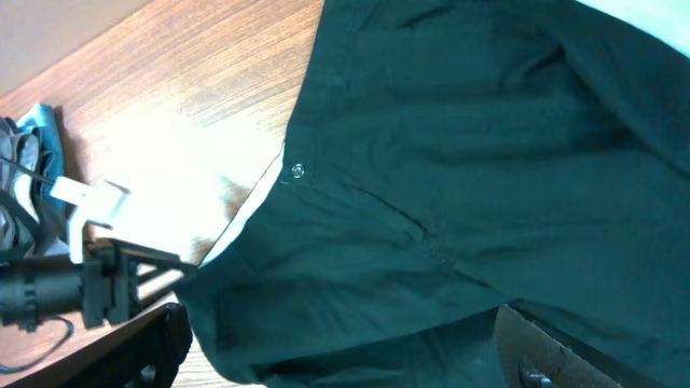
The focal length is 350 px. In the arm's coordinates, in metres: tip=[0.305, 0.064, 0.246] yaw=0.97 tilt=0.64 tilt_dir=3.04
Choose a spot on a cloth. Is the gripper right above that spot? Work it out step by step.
Cloth: pixel (480, 192)
Going straight down, the gripper lands at: (432, 262)
Offset right in the image ≈ 0.045 m
Offset up in the image ≈ 0.064 m
Image right, in the arm's axes = (cos(yaw), sin(yaw)) = (cos(0.97), sin(0.97)) = (0.565, 0.825)
Image up, in the arm's axes = (-sin(yaw), cos(yaw)) = (-0.825, 0.565)
Move = offset right × image right + offset up × image up = 0.045 × (0.565, 0.825) + 0.064 × (-0.825, 0.565) = (-0.027, 0.073) m
New position = tip + move = (0.305, 0.064) + (-0.027, 0.073) = (0.278, 0.137) m
Length of the move = √((-0.027)² + 0.073²) = 0.078 m
Lined up (within 0.02 m)? 0.078 ≥ 0.02, so no
